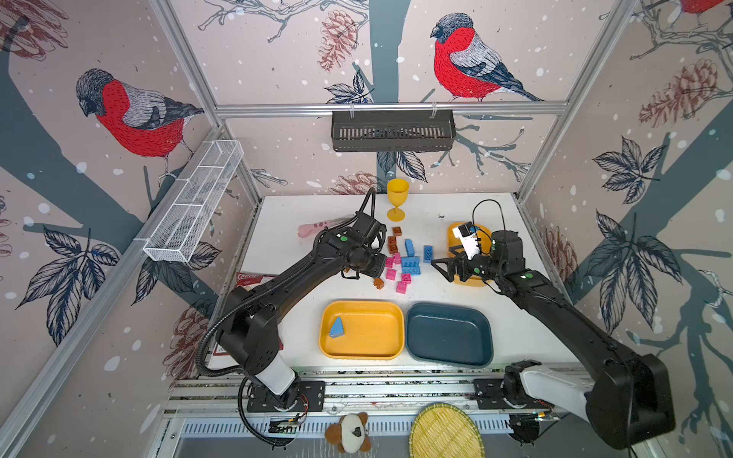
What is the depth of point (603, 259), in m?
0.817
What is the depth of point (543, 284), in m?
0.581
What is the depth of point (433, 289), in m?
0.949
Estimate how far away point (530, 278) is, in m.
0.601
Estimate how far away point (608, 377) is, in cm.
39.6
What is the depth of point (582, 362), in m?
0.466
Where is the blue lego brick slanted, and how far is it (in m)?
(337, 330), 0.844 m
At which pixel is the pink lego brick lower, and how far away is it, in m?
(391, 274), 0.976 m
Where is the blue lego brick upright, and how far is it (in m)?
(410, 246), 1.056 m
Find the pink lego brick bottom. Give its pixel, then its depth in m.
(401, 288), 0.943 m
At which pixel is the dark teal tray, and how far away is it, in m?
(441, 334), 0.846 m
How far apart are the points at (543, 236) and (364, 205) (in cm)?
85.1
